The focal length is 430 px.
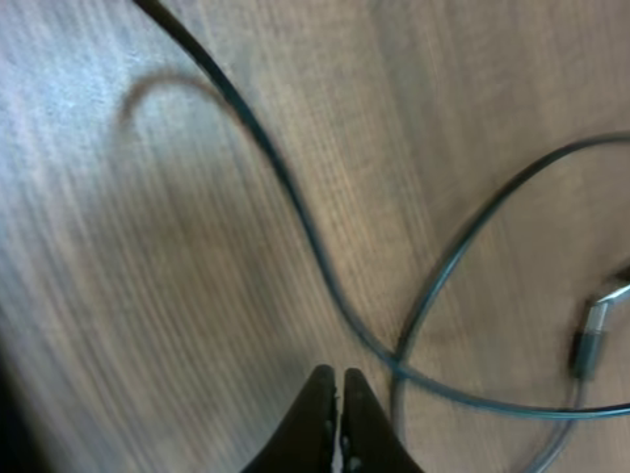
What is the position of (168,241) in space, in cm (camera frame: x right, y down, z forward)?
(-3.9, 0.1, 11.8)

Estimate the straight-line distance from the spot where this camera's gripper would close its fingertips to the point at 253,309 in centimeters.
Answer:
4.3

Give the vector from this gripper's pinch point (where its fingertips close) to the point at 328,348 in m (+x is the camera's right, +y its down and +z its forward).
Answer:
(-0.001, 0.003, 0.044)

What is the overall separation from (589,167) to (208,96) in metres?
0.158

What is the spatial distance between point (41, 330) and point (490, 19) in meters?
0.169

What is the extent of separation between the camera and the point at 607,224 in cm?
18.2

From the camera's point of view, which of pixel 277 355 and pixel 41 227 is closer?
pixel 41 227

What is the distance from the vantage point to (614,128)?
0.581 ft

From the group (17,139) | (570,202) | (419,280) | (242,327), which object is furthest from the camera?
(570,202)

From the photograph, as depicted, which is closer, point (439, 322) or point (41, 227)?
point (41, 227)

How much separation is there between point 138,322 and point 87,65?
0.217ft

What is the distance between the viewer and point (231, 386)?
129 mm

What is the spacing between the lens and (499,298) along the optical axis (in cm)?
16.4

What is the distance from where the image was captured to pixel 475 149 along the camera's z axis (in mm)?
151

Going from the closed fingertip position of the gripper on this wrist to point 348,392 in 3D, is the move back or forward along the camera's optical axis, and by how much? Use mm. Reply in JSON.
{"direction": "back", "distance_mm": 17}

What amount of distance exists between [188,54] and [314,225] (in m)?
0.058

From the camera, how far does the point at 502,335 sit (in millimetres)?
167

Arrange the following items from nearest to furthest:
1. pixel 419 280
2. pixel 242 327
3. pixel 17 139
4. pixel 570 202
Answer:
1. pixel 17 139
2. pixel 242 327
3. pixel 419 280
4. pixel 570 202

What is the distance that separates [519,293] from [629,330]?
82mm

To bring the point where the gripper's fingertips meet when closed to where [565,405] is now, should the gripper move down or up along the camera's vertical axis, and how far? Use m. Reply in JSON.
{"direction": "down", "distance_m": 0.044}

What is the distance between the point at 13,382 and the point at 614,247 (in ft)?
0.750

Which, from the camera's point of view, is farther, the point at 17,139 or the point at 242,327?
the point at 242,327

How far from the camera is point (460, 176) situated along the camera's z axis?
150 millimetres

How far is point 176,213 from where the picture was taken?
0.118 m

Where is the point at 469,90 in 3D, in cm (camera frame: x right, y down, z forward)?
(5.5, -5.2, 14.7)

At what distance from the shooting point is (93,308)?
0.113 meters

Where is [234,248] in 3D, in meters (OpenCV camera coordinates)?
(-0.023, 0.004, 0.125)
